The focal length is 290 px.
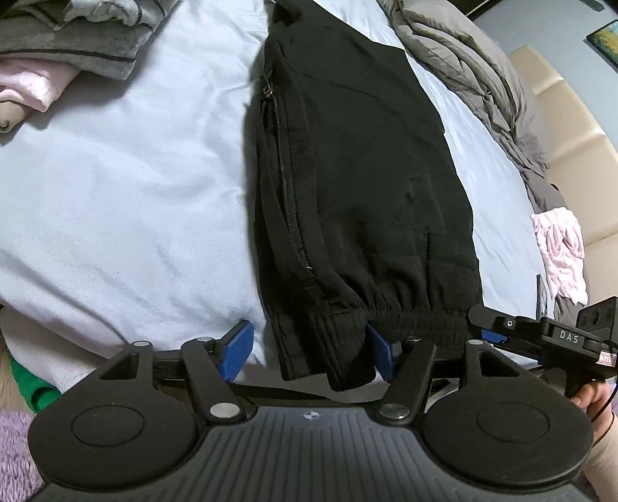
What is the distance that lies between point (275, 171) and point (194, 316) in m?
0.092

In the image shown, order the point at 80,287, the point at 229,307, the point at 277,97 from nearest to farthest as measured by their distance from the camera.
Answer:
the point at 80,287 < the point at 229,307 < the point at 277,97

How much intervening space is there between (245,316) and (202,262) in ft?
0.119

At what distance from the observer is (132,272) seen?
119 millimetres

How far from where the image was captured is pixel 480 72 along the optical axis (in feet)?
1.956

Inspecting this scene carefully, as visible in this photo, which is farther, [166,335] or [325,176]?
[325,176]

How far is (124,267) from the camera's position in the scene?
117 mm

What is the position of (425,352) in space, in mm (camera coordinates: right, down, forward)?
(39, 32, 89)

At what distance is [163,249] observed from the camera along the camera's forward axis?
131 mm

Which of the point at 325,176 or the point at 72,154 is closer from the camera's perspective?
the point at 72,154

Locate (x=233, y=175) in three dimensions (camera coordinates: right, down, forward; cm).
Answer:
(-4.7, -5.1, 16.7)

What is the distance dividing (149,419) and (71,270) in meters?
0.094

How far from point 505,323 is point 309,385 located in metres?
0.167

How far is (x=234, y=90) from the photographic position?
188 millimetres

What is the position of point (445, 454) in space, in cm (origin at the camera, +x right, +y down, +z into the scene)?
(2.6, 3.8, 4.2)

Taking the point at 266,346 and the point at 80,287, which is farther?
the point at 266,346

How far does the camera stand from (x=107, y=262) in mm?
112

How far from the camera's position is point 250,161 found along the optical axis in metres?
0.177

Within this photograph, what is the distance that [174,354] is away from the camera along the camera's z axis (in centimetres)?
9.1

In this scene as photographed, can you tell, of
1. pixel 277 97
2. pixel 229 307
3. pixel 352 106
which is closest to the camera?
pixel 229 307

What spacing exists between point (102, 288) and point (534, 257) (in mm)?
813

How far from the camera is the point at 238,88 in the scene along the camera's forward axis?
19.1 cm

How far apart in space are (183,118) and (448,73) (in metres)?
0.738
